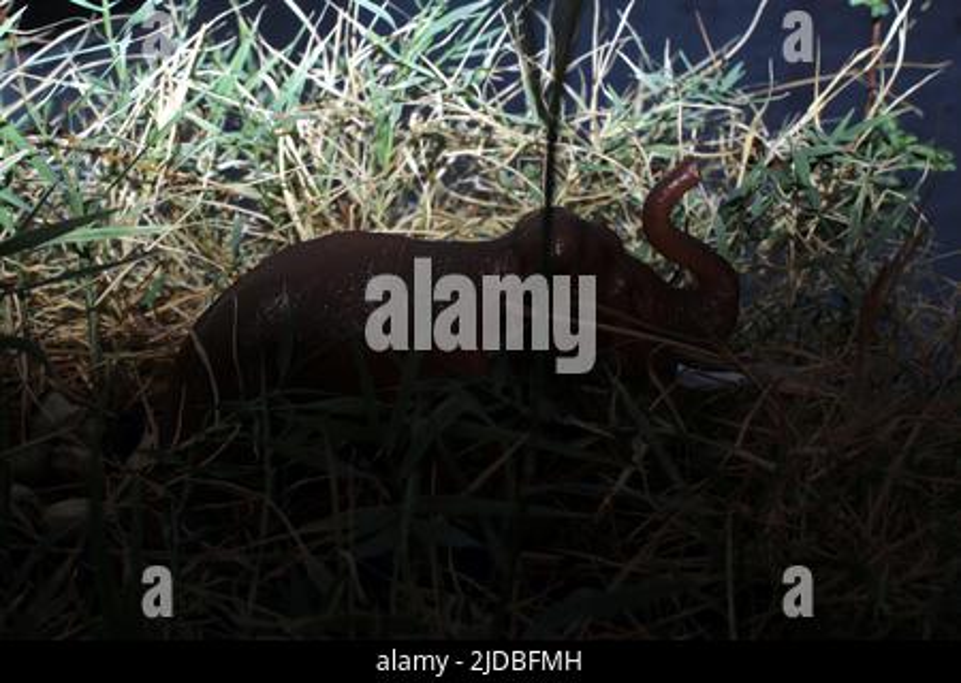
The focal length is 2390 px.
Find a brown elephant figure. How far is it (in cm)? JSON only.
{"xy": [336, 276], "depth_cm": 117.8}
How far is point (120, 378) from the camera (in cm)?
131.2
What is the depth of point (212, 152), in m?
1.484
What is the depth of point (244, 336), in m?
1.176
